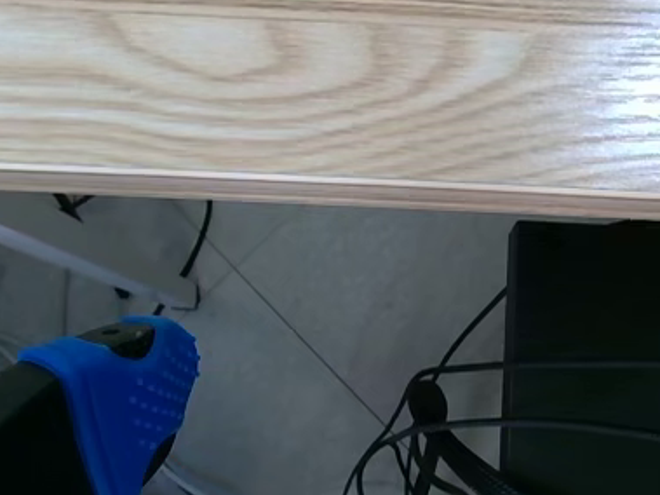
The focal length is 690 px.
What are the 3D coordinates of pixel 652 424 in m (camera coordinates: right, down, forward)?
(0.163, 0.089, 0.325)

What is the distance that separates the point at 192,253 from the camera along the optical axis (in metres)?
0.939

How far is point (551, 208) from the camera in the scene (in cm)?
14.3

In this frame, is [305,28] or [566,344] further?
[566,344]

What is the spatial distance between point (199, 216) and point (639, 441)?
719 mm

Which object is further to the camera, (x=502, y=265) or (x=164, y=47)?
(x=502, y=265)

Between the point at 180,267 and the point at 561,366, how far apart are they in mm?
681

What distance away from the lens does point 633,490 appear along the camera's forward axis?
0.322 m

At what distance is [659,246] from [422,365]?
55.0cm

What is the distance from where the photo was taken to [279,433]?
2.891ft

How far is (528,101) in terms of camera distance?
14.2 cm

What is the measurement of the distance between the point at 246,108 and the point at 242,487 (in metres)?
0.805

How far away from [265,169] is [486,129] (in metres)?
0.046

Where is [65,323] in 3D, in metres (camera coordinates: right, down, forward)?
(-0.345, 0.101, 0.938)

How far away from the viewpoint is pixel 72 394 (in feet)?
0.286

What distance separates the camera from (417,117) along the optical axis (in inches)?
5.67

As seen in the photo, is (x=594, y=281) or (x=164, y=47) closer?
(x=164, y=47)

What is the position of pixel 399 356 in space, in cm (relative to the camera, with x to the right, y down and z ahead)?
(9.0, 14.1, 87.8)

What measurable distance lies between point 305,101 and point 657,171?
0.243ft

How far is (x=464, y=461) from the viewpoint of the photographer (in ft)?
1.178

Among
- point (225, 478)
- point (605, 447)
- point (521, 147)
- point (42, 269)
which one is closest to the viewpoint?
point (521, 147)

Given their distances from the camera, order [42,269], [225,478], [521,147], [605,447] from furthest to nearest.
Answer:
[42,269] > [225,478] > [605,447] > [521,147]

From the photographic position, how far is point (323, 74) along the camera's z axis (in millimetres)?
148
